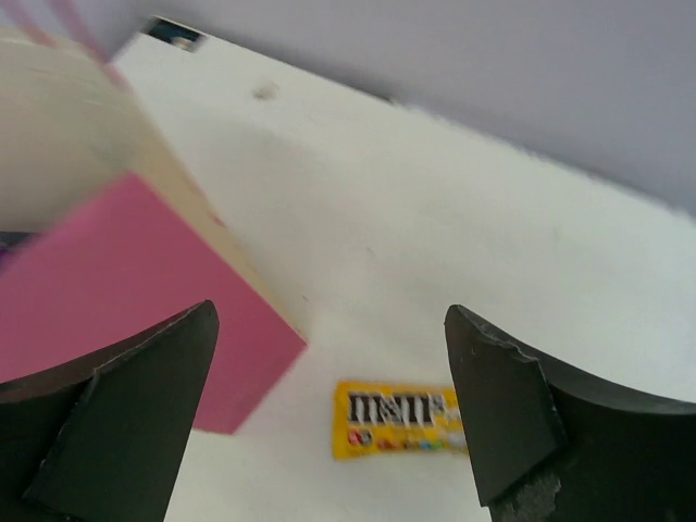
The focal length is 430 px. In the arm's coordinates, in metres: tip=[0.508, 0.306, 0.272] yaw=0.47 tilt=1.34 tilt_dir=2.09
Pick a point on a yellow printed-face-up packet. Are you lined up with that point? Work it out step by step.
Yellow printed-face-up packet: pixel (381, 418)
Spot straight below the gripper: (395, 406)
Gap right in the picture ≈ -0.012 m
Gap up in the picture ≈ -0.008 m
Picture right, in the arm's axes = (cos(yaw), sin(yaw)) = (cos(0.47), sin(0.47)) = (0.892, 0.453)
Picture up, in the arm's axes = (-sin(yaw), cos(yaw)) = (-0.453, 0.892)
Move = gap right × picture right + gap up × picture up = -0.012 × (0.892, 0.453) + (-0.008) × (-0.453, 0.892) = (-0.007, -0.013) m
Target = tip + move = (0.508, 0.306) + (-0.007, -0.013) = (0.501, 0.293) m
Distance to move = √((-0.007)² + (-0.013)²) = 0.015 m
Lined up (within 0.02 m)? 0.015 < 0.02, so yes
